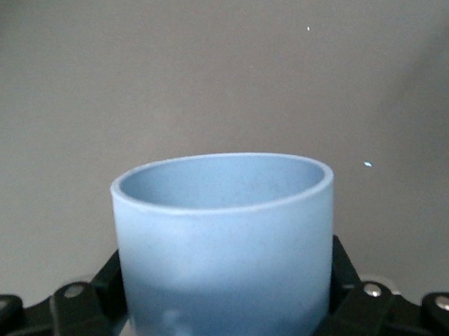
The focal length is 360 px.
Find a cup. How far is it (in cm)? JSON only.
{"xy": [225, 234], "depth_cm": 9.3}
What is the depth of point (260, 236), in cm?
9.5
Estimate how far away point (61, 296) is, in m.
0.11
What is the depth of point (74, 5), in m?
0.42
